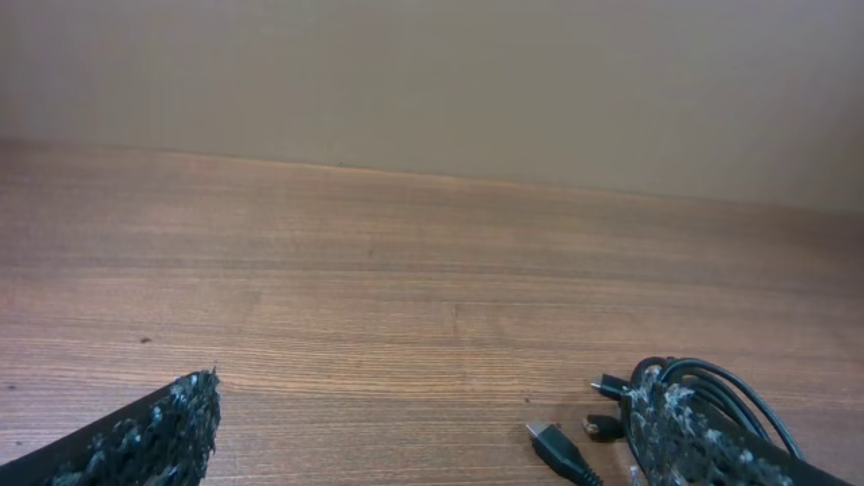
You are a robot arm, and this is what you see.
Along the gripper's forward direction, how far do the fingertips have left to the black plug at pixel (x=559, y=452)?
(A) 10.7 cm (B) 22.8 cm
(A) 10.7 cm
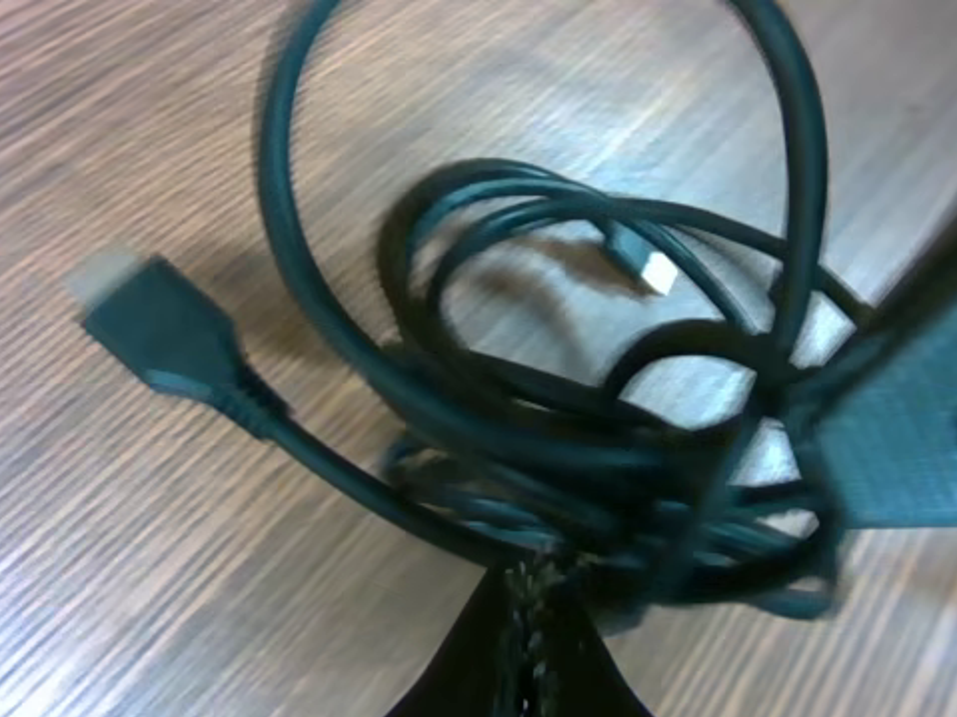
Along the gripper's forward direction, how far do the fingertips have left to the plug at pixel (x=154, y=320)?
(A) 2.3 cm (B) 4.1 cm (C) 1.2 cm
(B) 4.1 cm
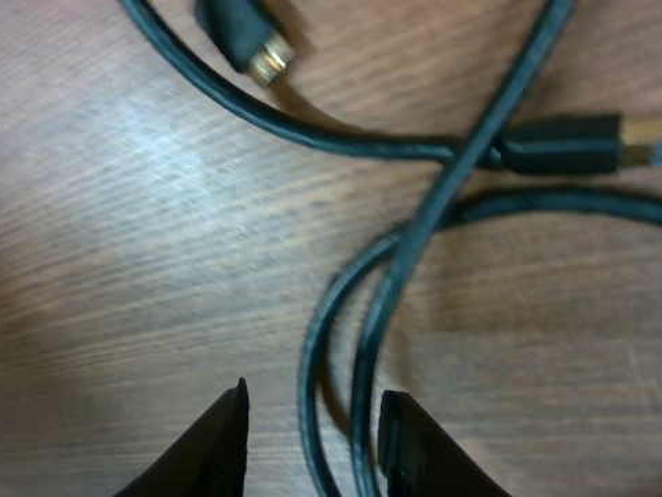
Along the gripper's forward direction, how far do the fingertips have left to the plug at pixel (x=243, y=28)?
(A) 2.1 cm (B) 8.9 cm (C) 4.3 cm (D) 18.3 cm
(C) 4.3 cm
